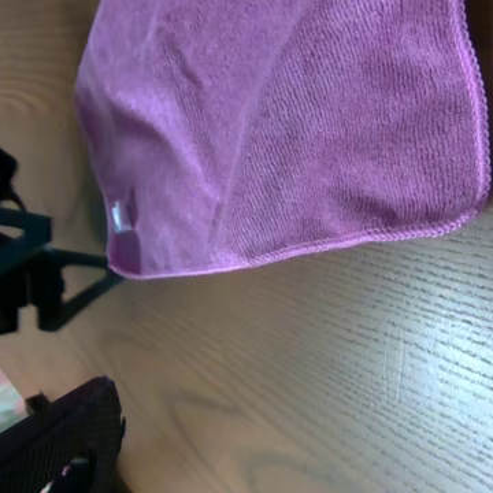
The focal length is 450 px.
what's the side-to-side gap from the fingers to the cloth @ (284, 114)
Answer:
Left by 1.0 cm
How much does the wrist need to advance for the fingertips to be even with the cloth @ (284, 114)?
Answer:
14.6 cm
What vertical correction in the tool frame aligns the tool tip with the cloth @ (284, 114)?
Answer:
Up by 4.0 cm
